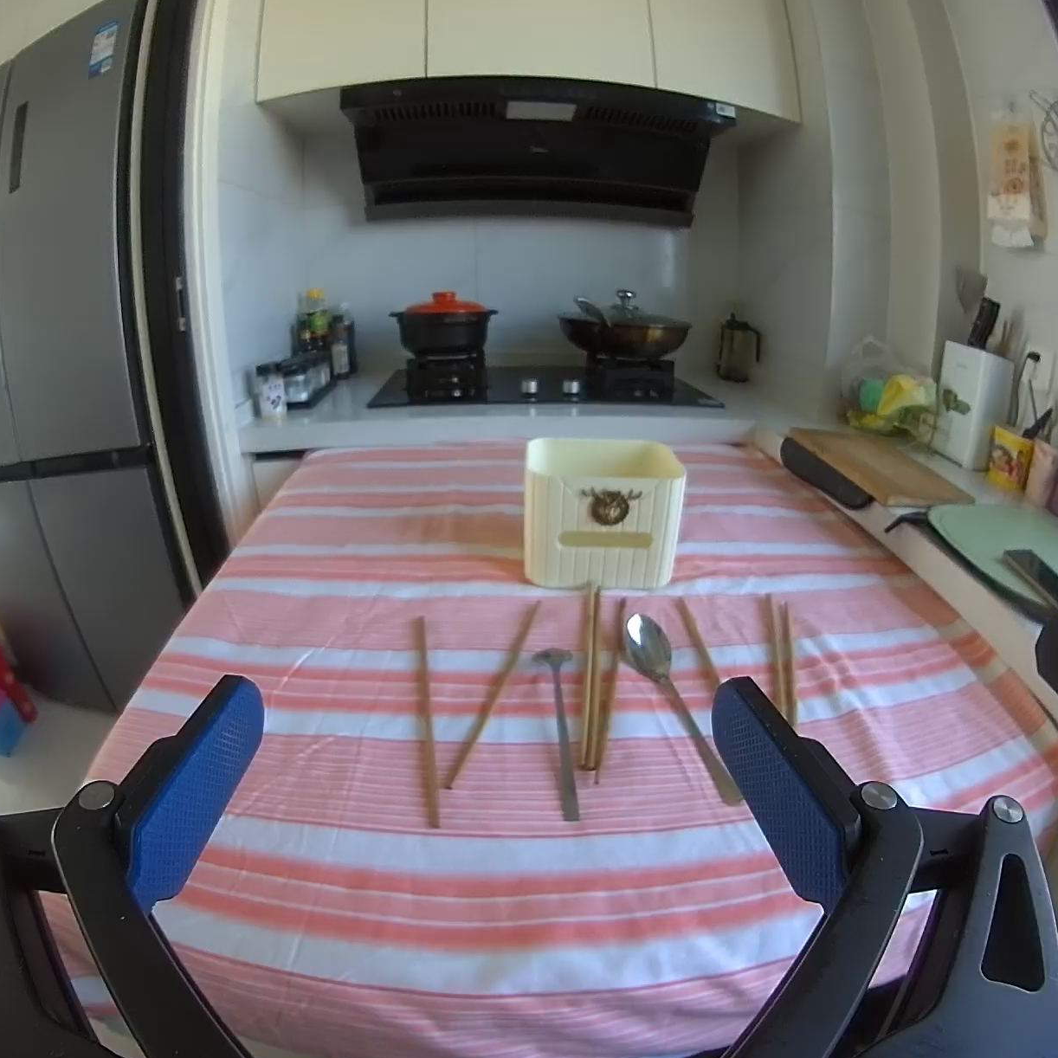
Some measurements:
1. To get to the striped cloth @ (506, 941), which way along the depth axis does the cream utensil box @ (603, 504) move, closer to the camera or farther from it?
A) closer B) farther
A
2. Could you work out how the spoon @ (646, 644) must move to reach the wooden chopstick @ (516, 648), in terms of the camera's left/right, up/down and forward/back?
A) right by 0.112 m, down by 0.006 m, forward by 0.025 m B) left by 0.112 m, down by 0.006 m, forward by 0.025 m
B
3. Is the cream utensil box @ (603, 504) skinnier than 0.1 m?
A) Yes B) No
B
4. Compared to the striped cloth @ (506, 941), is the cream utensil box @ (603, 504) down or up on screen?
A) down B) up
B
